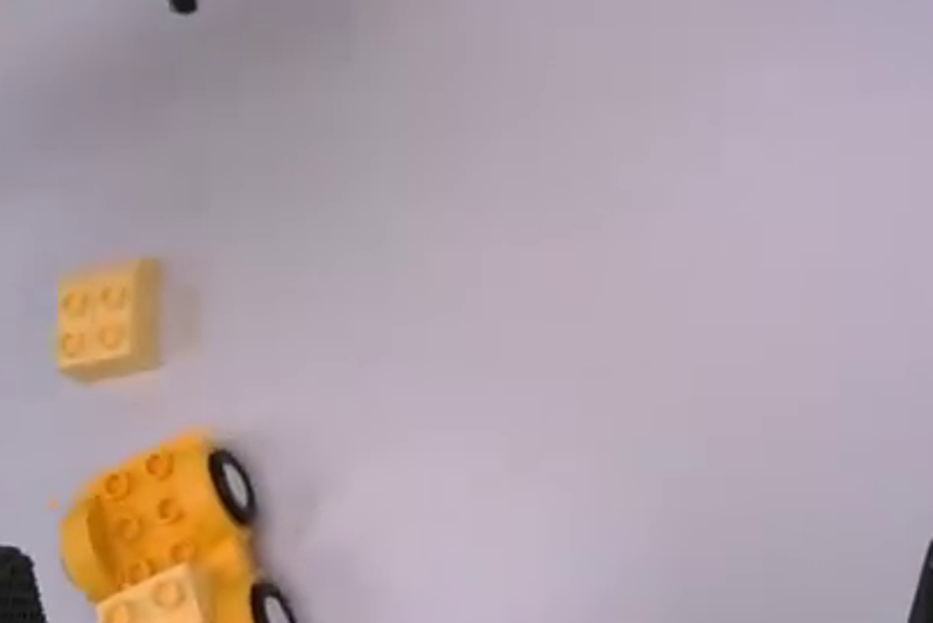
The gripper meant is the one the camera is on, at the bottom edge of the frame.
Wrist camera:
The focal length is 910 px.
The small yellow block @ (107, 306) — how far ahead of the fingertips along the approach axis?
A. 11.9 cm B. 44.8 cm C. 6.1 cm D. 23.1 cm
D. 23.1 cm
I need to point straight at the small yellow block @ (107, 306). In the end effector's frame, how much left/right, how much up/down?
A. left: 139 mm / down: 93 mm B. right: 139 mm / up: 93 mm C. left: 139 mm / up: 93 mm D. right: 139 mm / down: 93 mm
A. left: 139 mm / down: 93 mm
